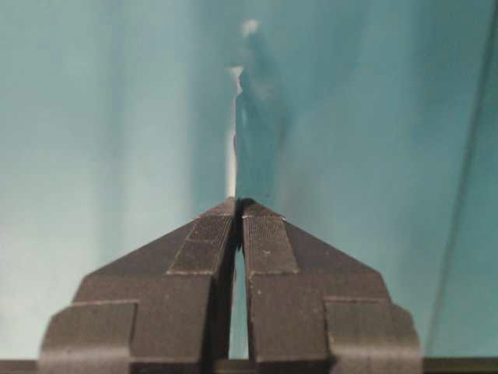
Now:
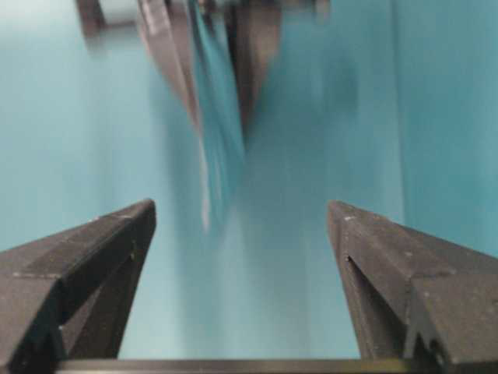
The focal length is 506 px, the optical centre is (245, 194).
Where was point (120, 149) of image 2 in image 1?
[136, 94]
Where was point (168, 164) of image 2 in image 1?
[192, 118]
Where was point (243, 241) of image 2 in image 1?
hidden
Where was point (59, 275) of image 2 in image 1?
on the gripper
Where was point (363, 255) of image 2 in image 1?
on the gripper
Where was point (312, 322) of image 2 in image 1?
hidden
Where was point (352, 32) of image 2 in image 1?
out of view
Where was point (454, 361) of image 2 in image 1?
on the gripper
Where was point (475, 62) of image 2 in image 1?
out of view
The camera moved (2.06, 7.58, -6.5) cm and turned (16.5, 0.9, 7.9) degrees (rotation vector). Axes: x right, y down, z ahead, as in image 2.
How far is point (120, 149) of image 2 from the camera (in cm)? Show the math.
Same point in image 1: (136, 94)
Lens distortion: small
Corrected for the turn = (136, 94) rotated by (-16.5, -0.9, -7.9) degrees = (126, 257)
Parallax in y = 257 - 149 = 108 px
Pixels from centre = 257 - 194 = 63 px
Depth = (focal length · move down - pixels from centre · move ahead) / parallax = (506 · 7.58 - 63 · (-6.5)) / 108 = (3835.48 - (-409.5)) / 108 = 4244.98 / 108 = 39.3 cm
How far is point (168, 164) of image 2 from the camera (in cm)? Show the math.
Same point in image 1: (192, 118)
Lens distortion: small
Corrected for the turn = (192, 118) rotated by (-16.5, -0.9, -7.9) degrees = (184, 273)
Parallax in y = 273 - 164 = 109 px
Pixels from centre = 273 - 194 = 79 px
Depth = (focal length · move down - pixels from centre · move ahead) / parallax = (506 · 7.58 - 79 · (-6.5)) / 109 = (3835.48 - (-513.5)) / 109 = 4348.98 / 109 = 39.9 cm
